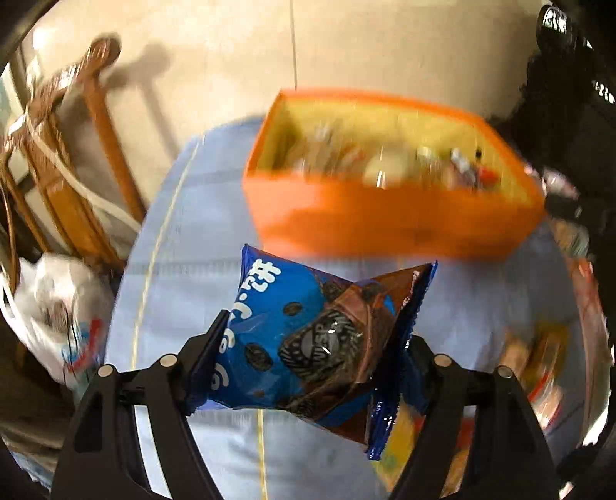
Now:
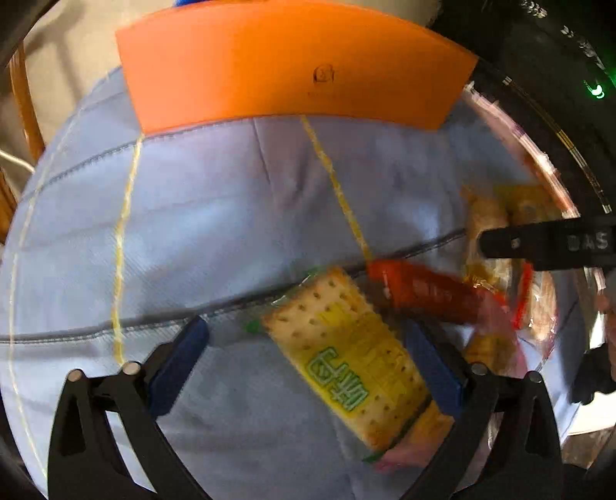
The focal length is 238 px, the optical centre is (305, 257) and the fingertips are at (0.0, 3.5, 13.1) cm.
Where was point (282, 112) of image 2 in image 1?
[379, 251]
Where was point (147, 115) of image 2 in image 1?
[269, 244]
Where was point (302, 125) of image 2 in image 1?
[395, 259]
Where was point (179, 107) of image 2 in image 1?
[302, 243]
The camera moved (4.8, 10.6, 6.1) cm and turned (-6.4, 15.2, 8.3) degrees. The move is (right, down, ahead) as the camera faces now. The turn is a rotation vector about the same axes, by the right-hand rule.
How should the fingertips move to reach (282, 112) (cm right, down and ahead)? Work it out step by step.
Same point in image 1: (379, 251)
Lens distortion: too large to triangulate
Depth by eye: about 20.1 cm
Right of the camera: about -2.3 cm
Down from the camera: about -14.2 cm
From the fingertips = (right, down, depth) - fingertips = (-2.3, -14.2, 20.1) - (0.0, 3.5, 13.1) = (-2.3, -17.7, 7.0) cm
Between the fingers? no
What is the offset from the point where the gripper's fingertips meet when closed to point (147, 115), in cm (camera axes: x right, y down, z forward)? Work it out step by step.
Same point in image 1: (269, 244)
Lens distortion: too large to triangulate
Depth by eye: about 15.8 cm
Right of the camera: about -15.0 cm
Down from the camera: about -13.4 cm
From the fingertips = (right, down, depth) - fingertips = (-15.0, -13.4, 15.8) - (0.0, 3.5, 13.1) = (-15.0, -16.9, 2.7) cm
Between the fingers? no
